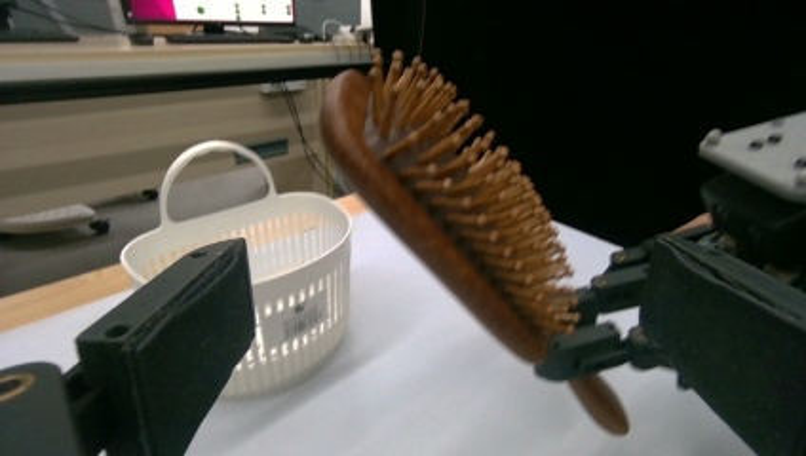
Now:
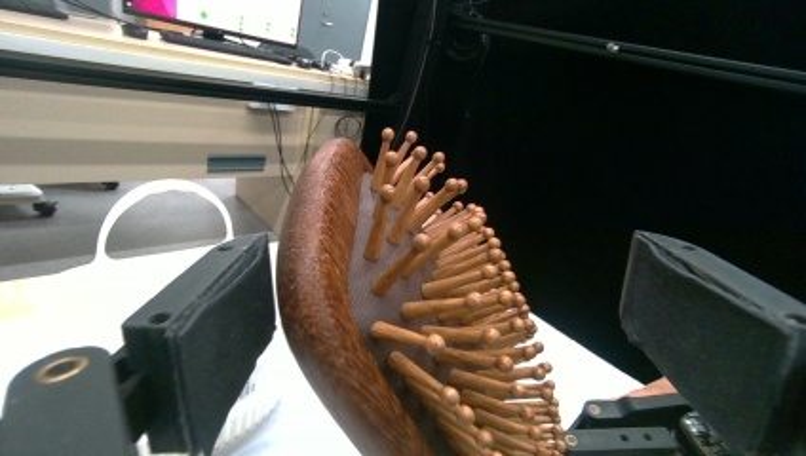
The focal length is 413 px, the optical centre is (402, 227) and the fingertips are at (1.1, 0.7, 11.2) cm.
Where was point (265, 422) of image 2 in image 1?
[339, 349]
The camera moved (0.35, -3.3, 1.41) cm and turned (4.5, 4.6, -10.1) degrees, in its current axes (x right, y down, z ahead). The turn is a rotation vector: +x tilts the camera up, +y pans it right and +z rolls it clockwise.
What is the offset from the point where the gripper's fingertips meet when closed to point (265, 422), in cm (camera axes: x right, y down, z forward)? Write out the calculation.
Match in image 1: (339, 349)
Lens distortion: small
Corrected for the turn = (339, 349) rotated by (-4.5, -4.6, 10.1) degrees = (278, 371)
Parallax in y = 371 - 422 = -51 px
Pixels from centre = 371 - 227 = 144 px
Depth = (focal length × move down - pixels from centre × move ahead) / parallax = (413 × (-3.3) - 144 × 1.41) / (-51) = (-1362.9 - 203.04) / (-51) = -1565.94 / (-51) = 30.7 cm
Right of the camera ≈ -10.3 cm
Down from the camera ≈ 14.6 cm
Offset = (right, down, depth) - fingertips = (-10.3, 14.6, 30.7) - (1.1, 0.7, 11.2) = (-11.4, 13.9, 19.5) cm
Between the fingers? no
